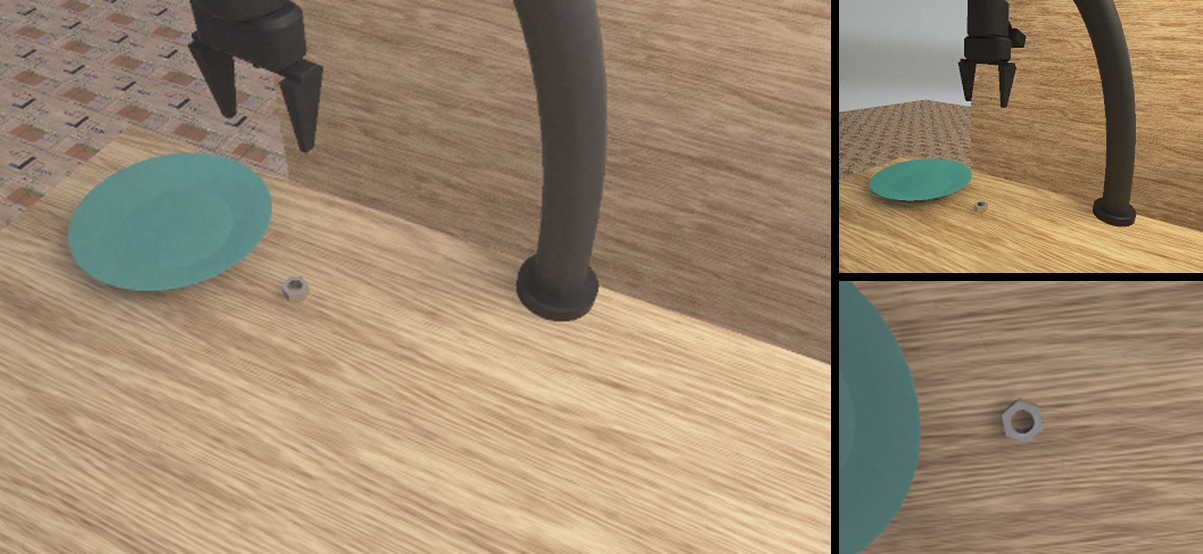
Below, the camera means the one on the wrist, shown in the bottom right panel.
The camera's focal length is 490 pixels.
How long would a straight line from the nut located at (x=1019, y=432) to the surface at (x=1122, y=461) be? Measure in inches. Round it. Approx. 3 in
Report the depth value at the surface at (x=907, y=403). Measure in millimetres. Approx. 324 mm
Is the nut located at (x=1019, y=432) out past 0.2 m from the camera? Yes
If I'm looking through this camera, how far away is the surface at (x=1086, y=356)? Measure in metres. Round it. Approx. 0.34 m
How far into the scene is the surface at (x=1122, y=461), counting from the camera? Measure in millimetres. Approx. 351 mm
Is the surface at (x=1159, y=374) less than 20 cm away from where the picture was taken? No
